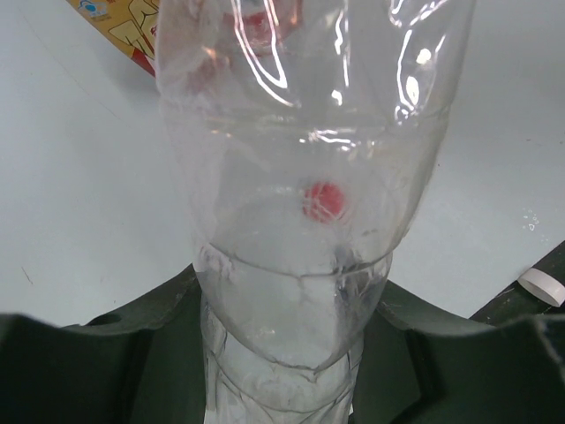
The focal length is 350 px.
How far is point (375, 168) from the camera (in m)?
0.30
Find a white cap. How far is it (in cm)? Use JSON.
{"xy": [536, 282], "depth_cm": 24.2}
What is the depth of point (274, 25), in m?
0.29
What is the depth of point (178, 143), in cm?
34.6
